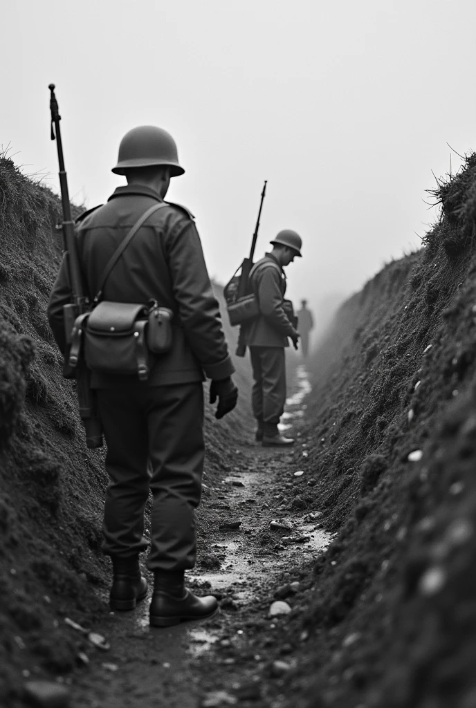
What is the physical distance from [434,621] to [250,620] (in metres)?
2.28

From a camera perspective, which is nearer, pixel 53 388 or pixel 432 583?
pixel 432 583

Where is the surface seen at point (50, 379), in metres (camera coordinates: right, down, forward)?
(-1.51, 0.20, 5.87)

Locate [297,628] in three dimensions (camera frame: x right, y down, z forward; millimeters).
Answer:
(290, 1330, 3521)

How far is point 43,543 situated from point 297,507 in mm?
3090

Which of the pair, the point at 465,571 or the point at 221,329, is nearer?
the point at 465,571

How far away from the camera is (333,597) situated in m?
3.35

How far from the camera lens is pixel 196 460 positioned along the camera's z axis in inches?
162

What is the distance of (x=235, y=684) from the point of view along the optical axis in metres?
3.18

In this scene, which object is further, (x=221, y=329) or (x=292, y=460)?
(x=292, y=460)

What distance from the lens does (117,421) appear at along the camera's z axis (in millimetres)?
4191

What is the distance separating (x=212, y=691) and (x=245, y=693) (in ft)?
0.64

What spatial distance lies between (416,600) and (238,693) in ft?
4.10

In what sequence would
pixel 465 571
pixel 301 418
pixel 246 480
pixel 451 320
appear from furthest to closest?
pixel 301 418, pixel 246 480, pixel 451 320, pixel 465 571

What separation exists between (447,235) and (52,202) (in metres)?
4.44

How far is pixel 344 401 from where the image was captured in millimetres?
9672

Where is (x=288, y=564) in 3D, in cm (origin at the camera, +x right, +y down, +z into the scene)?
(35, 146, 502)

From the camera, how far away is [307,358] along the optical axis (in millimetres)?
36188

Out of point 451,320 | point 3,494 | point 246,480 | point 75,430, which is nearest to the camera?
point 3,494

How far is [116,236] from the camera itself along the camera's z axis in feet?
13.7

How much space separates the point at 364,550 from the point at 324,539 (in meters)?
2.04

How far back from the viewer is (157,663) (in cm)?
346

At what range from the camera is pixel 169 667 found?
11.2ft
